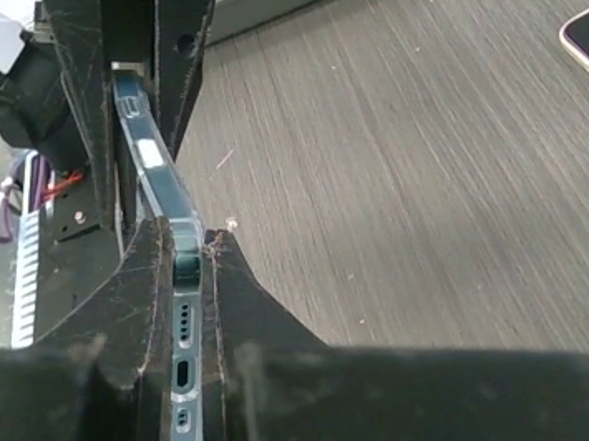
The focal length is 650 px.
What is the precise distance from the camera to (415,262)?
0.460 meters

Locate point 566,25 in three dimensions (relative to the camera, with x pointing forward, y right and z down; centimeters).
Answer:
(49.5, 19.8, -14.4)

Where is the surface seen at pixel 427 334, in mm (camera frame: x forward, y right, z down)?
(433, 82, 71)

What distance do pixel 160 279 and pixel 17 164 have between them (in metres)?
0.642

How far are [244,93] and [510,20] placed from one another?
232 millimetres

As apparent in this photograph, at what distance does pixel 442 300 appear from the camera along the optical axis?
0.440m

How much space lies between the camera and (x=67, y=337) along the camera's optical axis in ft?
0.262

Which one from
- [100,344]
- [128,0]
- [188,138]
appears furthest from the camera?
[188,138]

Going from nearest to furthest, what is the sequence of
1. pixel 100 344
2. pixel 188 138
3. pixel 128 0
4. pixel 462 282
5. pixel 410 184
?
pixel 100 344 < pixel 128 0 < pixel 462 282 < pixel 410 184 < pixel 188 138

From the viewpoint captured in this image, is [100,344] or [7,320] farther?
[7,320]

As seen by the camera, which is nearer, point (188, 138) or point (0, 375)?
point (0, 375)

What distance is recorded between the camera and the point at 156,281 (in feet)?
0.339

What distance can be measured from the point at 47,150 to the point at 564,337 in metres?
0.447

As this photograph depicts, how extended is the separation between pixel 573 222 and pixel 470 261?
2.60 inches

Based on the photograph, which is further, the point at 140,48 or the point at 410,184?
the point at 410,184

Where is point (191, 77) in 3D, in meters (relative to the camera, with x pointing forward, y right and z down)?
(0.242, -0.039, -0.055)

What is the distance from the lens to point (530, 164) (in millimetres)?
464

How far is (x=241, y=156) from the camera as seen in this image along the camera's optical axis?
0.565 metres

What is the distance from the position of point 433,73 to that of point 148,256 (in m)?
0.454

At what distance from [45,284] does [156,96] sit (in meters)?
0.390

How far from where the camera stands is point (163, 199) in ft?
0.503

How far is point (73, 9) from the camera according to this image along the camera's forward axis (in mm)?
208

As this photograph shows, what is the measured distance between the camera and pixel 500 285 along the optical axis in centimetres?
43.1
